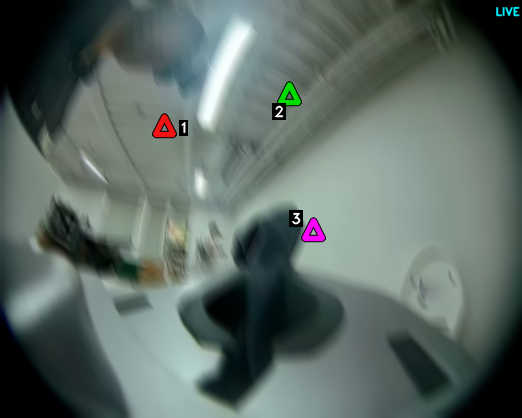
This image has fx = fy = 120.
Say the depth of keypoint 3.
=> The depth of keypoint 3 is 1.32 m.
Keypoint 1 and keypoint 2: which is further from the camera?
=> Of keypoint 1 and keypoint 2, the one sitting further away is keypoint 1.
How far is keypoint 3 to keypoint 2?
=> A straight line from keypoint 3 to keypoint 2 would be 1.66 m long.
